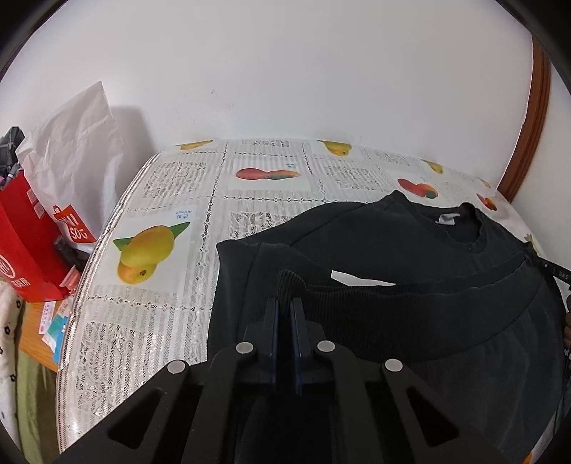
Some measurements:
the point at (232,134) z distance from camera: 34.2 cm
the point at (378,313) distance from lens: 13.9 cm
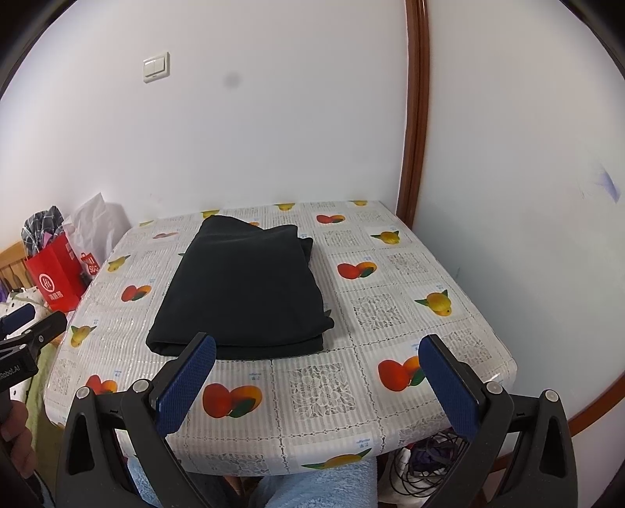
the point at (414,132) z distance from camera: 63.9 cm
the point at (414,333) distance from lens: 35.7 cm
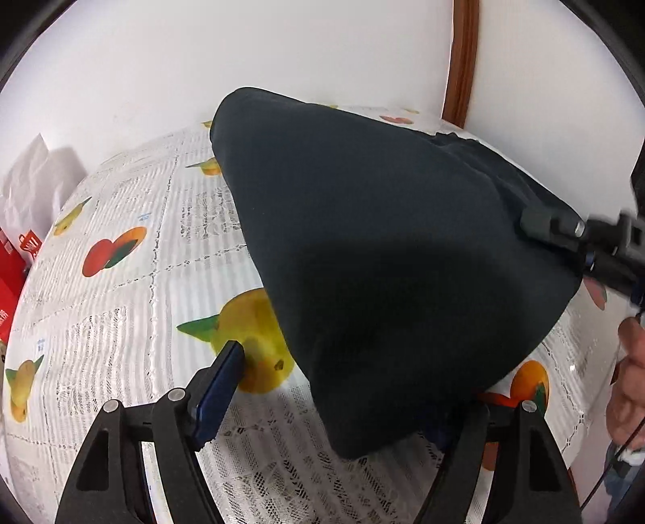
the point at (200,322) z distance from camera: 13.2 cm
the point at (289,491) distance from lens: 7.8 cm
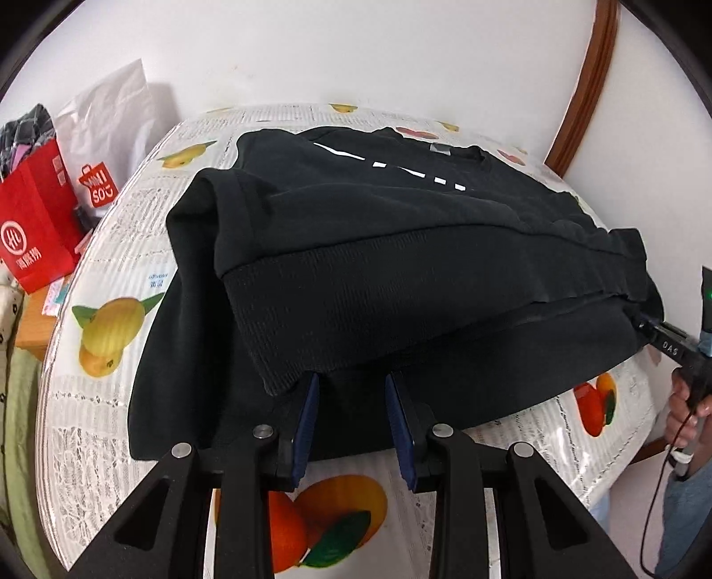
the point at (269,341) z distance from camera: 10.0 cm
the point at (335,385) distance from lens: 12.0 cm
